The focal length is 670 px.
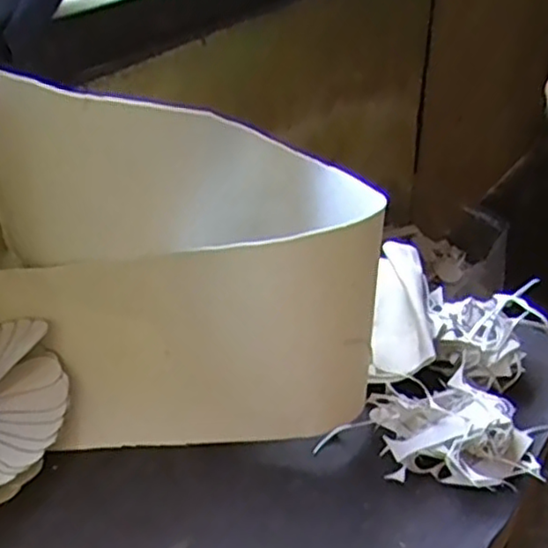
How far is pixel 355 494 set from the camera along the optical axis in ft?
1.488

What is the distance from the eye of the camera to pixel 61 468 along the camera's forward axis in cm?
48.0

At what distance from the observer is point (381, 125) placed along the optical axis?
3.451 feet

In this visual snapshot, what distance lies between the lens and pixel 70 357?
515 mm

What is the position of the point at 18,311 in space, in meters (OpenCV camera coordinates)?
(-0.205, 0.030, 0.532)

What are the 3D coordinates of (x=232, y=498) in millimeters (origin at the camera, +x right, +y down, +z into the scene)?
(-29, 154, 453)

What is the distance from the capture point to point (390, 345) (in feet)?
1.772

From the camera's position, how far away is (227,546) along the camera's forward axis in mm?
422

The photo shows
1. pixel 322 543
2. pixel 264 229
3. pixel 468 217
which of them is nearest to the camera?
pixel 322 543

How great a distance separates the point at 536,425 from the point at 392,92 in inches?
28.18

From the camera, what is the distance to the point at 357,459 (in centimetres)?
47.9

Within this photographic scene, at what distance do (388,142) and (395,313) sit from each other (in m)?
0.575

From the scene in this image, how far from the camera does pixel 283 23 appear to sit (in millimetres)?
811

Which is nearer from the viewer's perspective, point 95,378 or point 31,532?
point 31,532

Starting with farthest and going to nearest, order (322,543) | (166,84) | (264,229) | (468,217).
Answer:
(468,217) → (166,84) → (264,229) → (322,543)

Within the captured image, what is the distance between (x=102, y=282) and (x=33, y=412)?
0.108 meters

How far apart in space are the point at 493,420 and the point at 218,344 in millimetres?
200

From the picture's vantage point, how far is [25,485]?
18.37 inches

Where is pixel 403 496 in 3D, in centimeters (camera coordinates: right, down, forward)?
(8.8, 15.1, 44.9)

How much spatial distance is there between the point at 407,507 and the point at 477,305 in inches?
7.44

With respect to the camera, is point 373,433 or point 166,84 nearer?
point 373,433

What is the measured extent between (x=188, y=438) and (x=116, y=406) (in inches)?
2.35

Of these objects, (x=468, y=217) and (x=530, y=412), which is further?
(x=468, y=217)
